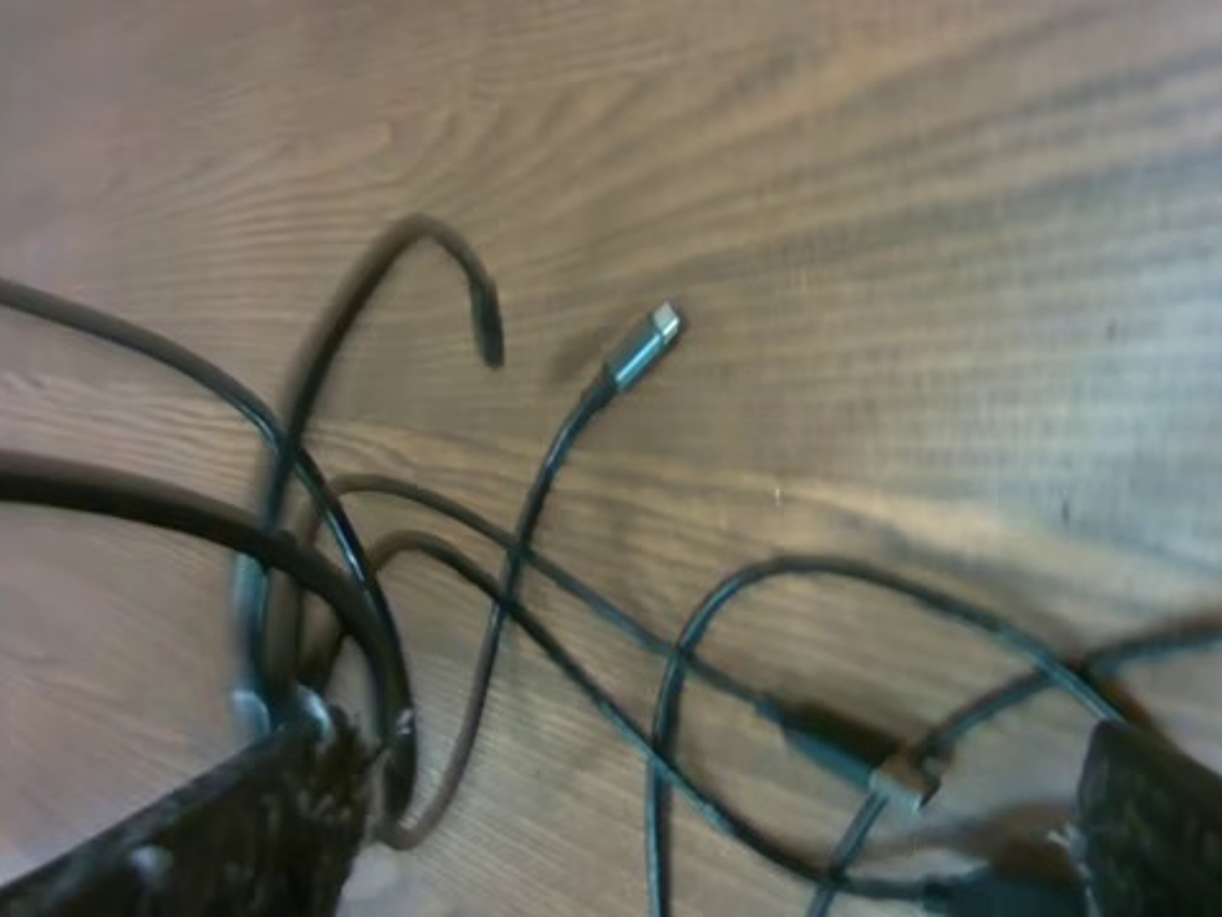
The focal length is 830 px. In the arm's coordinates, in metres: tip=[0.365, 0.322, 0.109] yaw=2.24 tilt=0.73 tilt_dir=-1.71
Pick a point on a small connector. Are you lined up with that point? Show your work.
Small connector: pixel (645, 345)
Spot straight below the gripper: (996, 635)
Offset right in the image ≈ -0.104 m
Offset up in the image ≈ 0.078 m
Image right, in the arm's axes = (cos(yaw), sin(yaw)) = (cos(2.24), sin(2.24)) = (-0.620, 0.784)
Image up, in the arm's axes = (-sin(yaw), cos(yaw)) = (-0.784, -0.620)
Move = offset right × image right + offset up × image up = -0.104 × (-0.620, 0.784) + 0.078 × (-0.784, -0.620) = (0.003, -0.130) m
New position = tip + move = (0.365, 0.322) + (0.003, -0.130) = (0.368, 0.192) m
Length of the move = √(0.003² + (-0.130)²) = 0.130 m
Lined up (within 0.02 m)? 0.130 ≥ 0.02, so no
